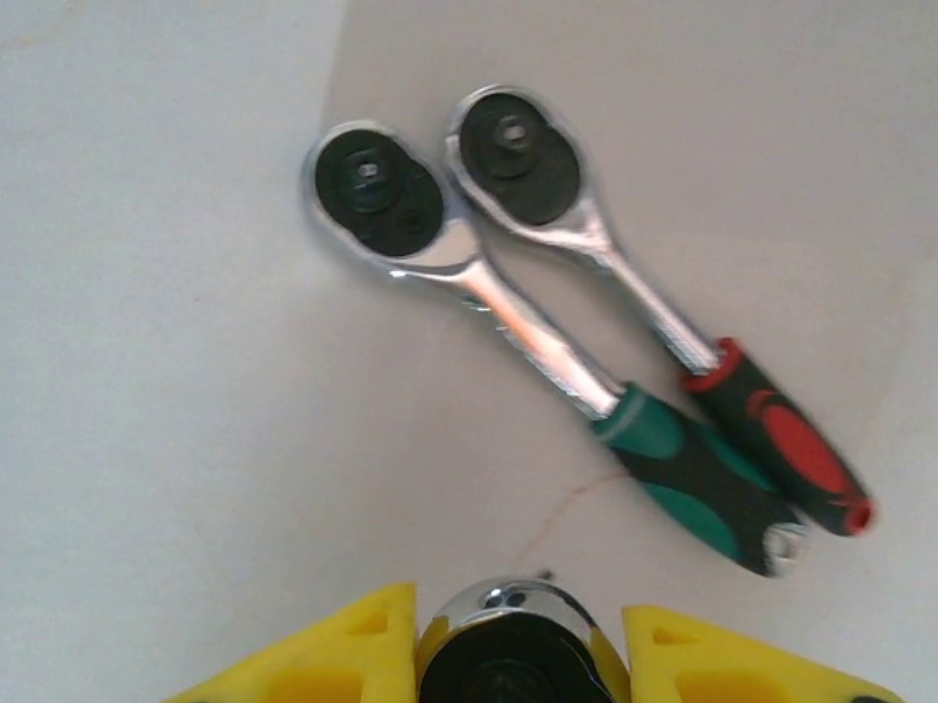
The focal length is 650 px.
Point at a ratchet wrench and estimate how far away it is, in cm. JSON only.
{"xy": [373, 192], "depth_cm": 13.1}
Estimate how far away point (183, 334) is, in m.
0.141
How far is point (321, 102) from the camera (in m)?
0.142
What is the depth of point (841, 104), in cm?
17.3
